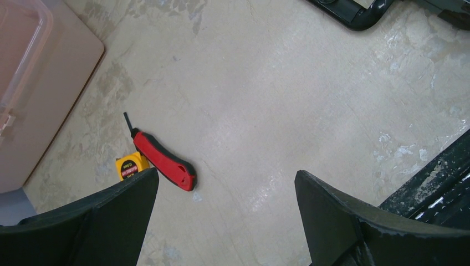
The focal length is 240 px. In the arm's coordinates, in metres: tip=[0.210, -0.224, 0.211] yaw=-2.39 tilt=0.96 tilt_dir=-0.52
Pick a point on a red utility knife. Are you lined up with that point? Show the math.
Red utility knife: at (175, 168)
Going straight down, the gripper lands at: (287, 159)
Error right in the picture ~ -0.173 m
Error up in the picture ~ -0.018 m
Picture right, in the arm's axes = (cos(yaw), sin(yaw)) = (cos(-2.39), sin(-2.39)) = (-0.731, -0.683)
Picture up, in the arm's axes = (-sin(yaw), cos(yaw)) = (0.683, -0.731)
Move = error right * picture right + error up * picture up = -0.173 * (-0.731, -0.683) + (-0.018) * (0.683, -0.731) = (0.114, 0.131) m
Goal = tip + move = (0.210, -0.224) + (0.114, 0.131) = (0.324, -0.093) m
Distance to move = sqrt(0.114**2 + 0.131**2) = 0.174 m
Lined up (within 0.02 m)? 0.174 >= 0.02, so no
